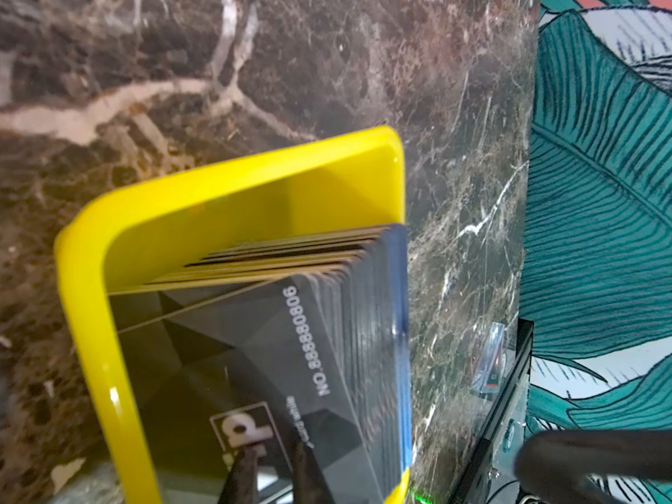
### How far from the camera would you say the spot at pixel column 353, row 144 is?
0.092 metres

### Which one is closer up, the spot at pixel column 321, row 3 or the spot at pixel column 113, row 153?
The spot at pixel column 113, row 153

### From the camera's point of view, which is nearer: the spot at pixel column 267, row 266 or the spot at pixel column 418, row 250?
The spot at pixel column 267, row 266

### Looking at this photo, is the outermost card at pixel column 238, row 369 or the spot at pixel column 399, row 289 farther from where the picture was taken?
The spot at pixel column 399, row 289

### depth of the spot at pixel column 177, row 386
0.086 metres

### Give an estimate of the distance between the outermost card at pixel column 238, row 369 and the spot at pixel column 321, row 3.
0.123 metres

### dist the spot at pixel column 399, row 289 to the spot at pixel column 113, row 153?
0.088 metres

